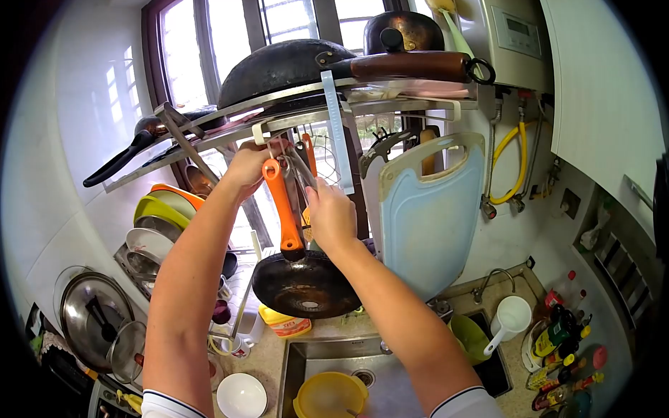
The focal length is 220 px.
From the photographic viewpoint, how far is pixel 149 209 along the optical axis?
405 mm

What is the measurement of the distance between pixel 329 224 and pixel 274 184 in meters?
0.10

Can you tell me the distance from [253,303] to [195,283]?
756 mm

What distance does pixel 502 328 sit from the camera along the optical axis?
47.8 centimetres

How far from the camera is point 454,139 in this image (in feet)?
0.88

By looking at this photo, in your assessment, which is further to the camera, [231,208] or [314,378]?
[314,378]

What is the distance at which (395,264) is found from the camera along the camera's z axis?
13.37 inches

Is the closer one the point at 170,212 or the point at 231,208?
the point at 231,208

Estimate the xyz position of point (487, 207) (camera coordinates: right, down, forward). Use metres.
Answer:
(0.431, -0.003, 0.511)

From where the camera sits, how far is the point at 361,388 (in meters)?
0.61

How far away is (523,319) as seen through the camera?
1.572ft

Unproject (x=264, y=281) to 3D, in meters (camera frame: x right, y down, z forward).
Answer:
(-0.146, 0.151, 0.424)

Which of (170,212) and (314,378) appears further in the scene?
(314,378)

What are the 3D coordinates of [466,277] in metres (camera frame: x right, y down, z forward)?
(0.515, 0.269, 0.716)

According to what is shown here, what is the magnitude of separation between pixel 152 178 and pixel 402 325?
3.247ft

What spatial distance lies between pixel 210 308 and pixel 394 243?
0.28m

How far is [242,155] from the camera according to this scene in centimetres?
33.1

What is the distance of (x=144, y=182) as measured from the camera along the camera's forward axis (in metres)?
0.67

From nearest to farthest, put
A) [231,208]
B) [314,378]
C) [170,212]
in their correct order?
[231,208], [170,212], [314,378]

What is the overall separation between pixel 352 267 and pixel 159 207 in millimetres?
470

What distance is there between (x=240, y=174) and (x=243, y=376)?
0.68m

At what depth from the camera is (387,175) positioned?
0.26 meters

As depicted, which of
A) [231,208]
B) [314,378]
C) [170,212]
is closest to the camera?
[231,208]
